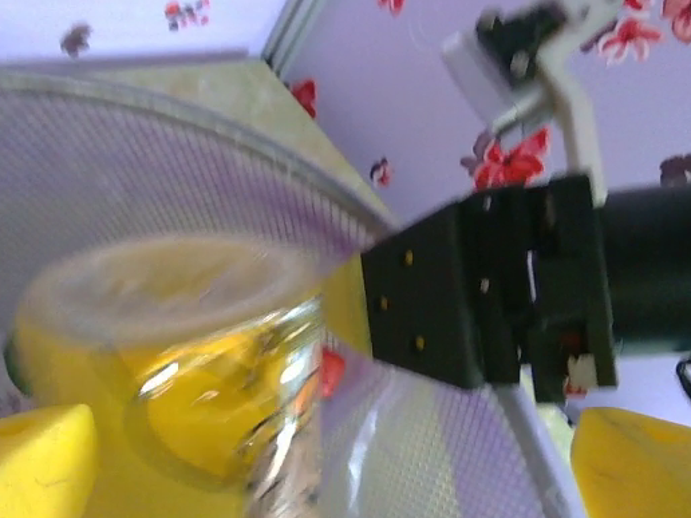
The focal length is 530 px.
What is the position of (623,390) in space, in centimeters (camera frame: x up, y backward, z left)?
(-16.1, -66.3, -34.2)

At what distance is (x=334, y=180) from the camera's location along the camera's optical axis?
0.20m

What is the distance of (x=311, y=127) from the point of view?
2.353 feet

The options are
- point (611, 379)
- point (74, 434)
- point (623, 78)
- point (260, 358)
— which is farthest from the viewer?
point (623, 78)

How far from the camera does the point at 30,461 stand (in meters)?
0.08

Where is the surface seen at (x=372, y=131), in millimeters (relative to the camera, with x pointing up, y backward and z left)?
(185, -760, -40)

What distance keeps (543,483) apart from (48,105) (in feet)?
0.65

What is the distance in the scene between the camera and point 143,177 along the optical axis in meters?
0.19

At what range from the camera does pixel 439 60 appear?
2.176 ft

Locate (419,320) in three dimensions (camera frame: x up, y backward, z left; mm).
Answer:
(-19, -170, -24)

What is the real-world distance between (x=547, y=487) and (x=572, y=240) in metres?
0.08

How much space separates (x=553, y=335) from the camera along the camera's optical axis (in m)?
0.15

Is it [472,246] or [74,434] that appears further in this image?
[472,246]

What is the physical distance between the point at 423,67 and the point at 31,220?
59.0 centimetres

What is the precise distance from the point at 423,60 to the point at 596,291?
598mm

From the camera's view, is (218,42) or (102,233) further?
(218,42)

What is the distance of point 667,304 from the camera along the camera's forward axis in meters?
0.15

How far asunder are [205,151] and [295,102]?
1.869 ft

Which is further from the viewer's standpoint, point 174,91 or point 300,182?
point 174,91

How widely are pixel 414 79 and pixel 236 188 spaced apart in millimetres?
554

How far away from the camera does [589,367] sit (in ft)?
0.48

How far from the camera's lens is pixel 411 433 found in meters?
0.21

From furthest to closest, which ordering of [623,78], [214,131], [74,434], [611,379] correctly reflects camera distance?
[623,78] > [214,131] > [611,379] > [74,434]
